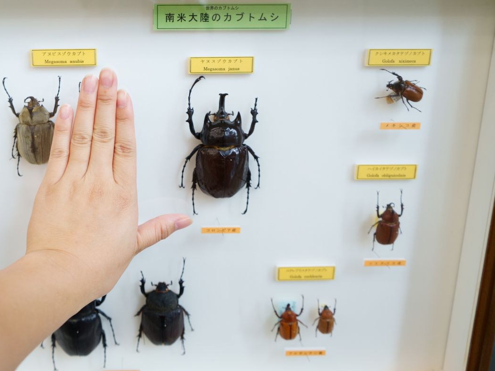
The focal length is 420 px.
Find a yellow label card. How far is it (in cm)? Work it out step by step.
Location: (399, 56)
Endpoints: (366, 57), (431, 56)
Size in pixels = √((431 − 366)² + (57 − 56)²) = 65 px
True size ≈ 6.3 cm
Distance = focal length × true size ÷ size in pixels = 420 × 6.3 ÷ 65 = 40.7 cm
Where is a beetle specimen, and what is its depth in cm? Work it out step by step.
Location: (220, 153)
Endpoints: (203, 77), (223, 197)
Size in pixels = √((223 − 203)² + (197 − 77)²) = 122 px
True size ≈ 11.8 cm
Distance = focal length × true size ÷ size in pixels = 420 × 11.8 ÷ 122 = 40.6 cm
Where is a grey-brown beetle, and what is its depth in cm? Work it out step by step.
Location: (32, 129)
Endpoints: (20, 175), (58, 76)
Size in pixels = √((58 − 20)² + (175 − 76)²) = 106 px
True size ≈ 10.2 cm
Distance = focal length × true size ÷ size in pixels = 420 × 10.2 ÷ 106 = 40.4 cm
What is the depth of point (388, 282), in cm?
47.4
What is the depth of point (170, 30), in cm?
39.9
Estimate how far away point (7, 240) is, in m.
0.45
